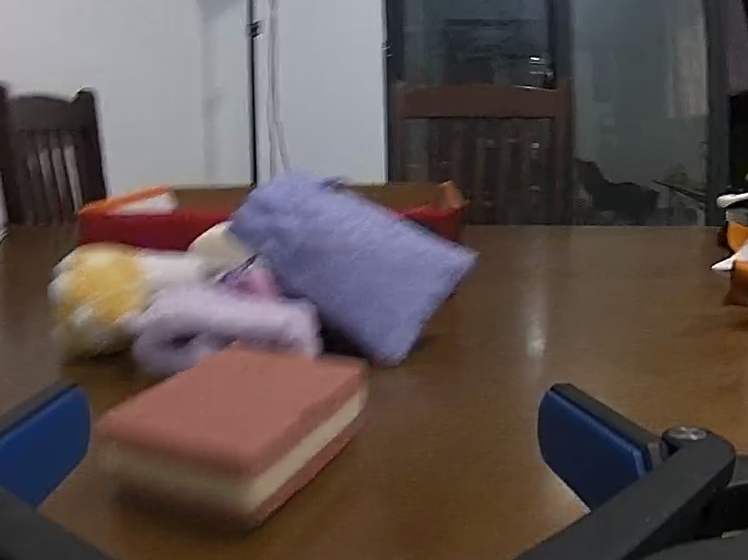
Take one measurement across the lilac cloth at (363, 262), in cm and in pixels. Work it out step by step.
Real span ≈ 13.5 cm
Edges: (259, 186), (433, 313)
Span in pixels = √((433 − 259)² + (313 − 186)²) = 215 px
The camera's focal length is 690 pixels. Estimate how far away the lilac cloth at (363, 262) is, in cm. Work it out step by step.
Depth = focal length × real span ÷ span in pixels = 690 × 13.5 ÷ 215 = 43.3 cm
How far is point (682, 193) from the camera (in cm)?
214.5
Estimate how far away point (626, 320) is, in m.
0.452
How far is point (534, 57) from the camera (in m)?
2.176
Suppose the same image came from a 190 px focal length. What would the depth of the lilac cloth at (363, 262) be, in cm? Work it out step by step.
Depth = focal length × real span ÷ span in pixels = 190 × 13.5 ÷ 215 = 11.9 cm
